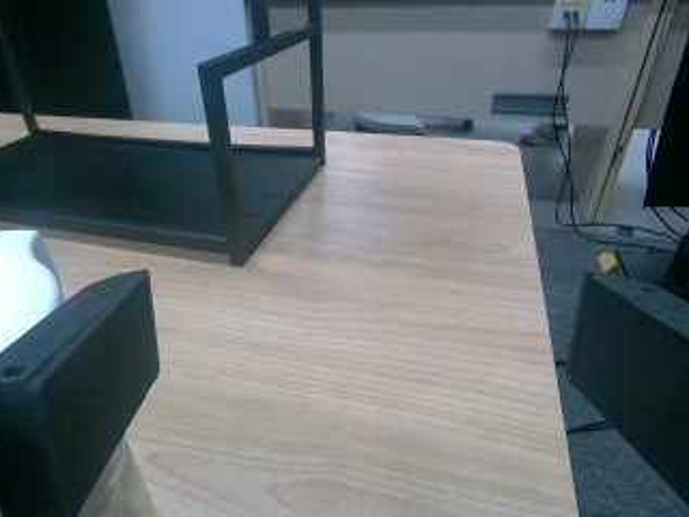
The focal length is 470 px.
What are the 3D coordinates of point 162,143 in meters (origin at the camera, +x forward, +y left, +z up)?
(0.575, 0.229, 0.145)

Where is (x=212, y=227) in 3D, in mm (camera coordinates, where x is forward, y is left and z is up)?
(390, 112, 26)

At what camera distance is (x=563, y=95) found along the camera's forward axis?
1472mm

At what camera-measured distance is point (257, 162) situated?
0.52 meters

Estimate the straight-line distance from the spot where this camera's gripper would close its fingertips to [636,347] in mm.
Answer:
56

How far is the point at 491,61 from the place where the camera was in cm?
147.9

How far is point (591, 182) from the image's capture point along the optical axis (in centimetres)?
162.0

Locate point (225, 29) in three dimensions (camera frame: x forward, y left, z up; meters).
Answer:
(1.603, 0.417, 0.798)

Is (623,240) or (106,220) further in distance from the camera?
(623,240)

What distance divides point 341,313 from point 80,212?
10.96 inches

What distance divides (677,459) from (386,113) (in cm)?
170.0

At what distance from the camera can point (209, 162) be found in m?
0.52

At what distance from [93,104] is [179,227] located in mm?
1266

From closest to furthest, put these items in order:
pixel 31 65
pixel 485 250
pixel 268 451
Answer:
1. pixel 268 451
2. pixel 485 250
3. pixel 31 65

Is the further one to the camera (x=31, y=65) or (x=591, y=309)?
(x=31, y=65)

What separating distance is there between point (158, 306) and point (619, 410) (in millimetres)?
293

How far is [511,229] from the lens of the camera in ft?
1.33

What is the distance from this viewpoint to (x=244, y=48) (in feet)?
1.03

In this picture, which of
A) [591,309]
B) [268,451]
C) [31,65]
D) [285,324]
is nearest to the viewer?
[591,309]

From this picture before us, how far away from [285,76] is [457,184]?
141.1 centimetres

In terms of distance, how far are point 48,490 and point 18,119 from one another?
2.906 ft

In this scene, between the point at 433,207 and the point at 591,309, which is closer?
the point at 591,309

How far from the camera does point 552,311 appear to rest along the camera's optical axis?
126.7cm

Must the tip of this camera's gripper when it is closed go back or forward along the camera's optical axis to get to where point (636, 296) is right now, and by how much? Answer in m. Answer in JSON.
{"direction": "back", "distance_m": 0.028}

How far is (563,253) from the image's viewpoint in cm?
150.1

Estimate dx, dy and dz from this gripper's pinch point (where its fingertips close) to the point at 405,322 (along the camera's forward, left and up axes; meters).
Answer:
(0.191, -0.036, -0.032)

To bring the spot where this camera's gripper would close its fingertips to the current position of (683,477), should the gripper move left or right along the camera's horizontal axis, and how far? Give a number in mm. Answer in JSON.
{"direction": "right", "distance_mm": 48}
